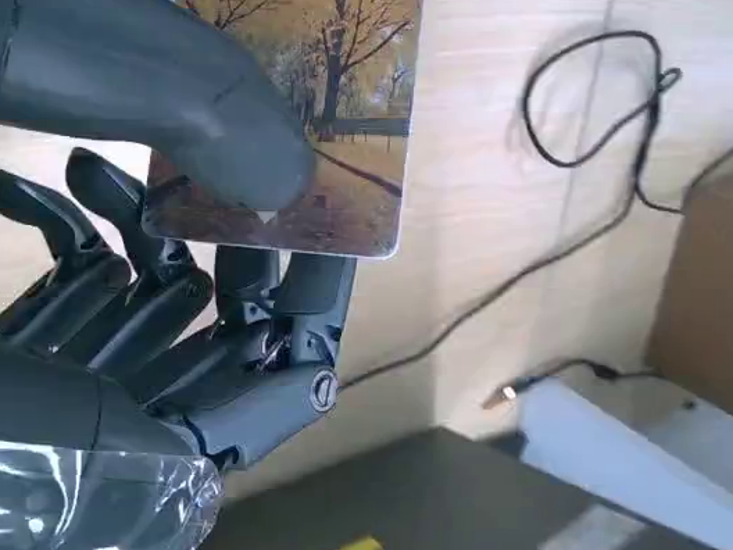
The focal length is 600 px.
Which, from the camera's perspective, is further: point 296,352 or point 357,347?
point 357,347

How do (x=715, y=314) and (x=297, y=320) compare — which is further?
(x=715, y=314)

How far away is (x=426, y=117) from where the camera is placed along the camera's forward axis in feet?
1.281

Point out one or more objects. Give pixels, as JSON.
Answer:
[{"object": "card", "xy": [303, 74]}]

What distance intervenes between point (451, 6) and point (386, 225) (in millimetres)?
290

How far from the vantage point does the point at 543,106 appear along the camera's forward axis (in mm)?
450

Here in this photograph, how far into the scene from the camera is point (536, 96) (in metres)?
0.441

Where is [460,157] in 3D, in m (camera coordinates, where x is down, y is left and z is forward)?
(-0.082, -0.063, 0.425)

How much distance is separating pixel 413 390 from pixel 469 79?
0.818 ft

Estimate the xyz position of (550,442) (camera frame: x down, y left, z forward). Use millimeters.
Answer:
(150, -163, 568)

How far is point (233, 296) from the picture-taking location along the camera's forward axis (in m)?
0.132

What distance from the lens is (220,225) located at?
120 millimetres

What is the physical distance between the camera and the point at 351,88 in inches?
4.65

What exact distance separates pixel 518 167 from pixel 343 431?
24.2 cm

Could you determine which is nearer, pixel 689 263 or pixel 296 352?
pixel 296 352

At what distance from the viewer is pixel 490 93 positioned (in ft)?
1.359

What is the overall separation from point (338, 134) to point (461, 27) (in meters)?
0.293

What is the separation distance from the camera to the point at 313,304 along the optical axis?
0.129 m
